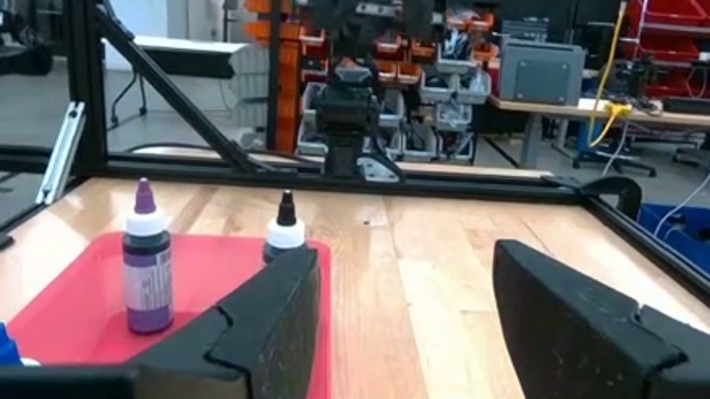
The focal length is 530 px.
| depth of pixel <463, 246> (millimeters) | 622 |
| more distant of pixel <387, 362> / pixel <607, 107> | pixel <607, 107> |
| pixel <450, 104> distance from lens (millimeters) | 2159 |
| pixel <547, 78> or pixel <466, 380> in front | pixel <466, 380> |
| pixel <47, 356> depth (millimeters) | 340 |
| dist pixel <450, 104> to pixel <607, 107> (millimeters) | 637 |
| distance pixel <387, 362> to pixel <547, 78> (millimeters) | 1880 |
